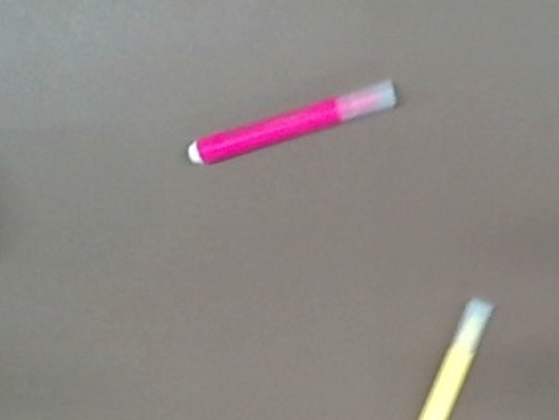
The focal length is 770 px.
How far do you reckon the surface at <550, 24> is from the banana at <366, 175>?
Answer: Not in the image
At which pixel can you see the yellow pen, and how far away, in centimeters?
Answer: <442, 389>, 50.8cm
